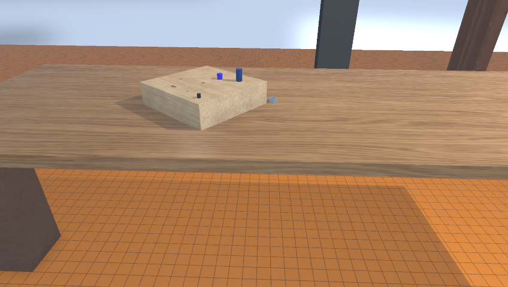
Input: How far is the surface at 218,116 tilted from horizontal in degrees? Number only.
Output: 90
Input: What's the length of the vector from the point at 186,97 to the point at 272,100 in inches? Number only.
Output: 9
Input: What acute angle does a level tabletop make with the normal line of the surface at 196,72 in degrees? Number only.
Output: 90
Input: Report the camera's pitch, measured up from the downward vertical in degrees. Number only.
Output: 61
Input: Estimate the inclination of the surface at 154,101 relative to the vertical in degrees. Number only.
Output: 0
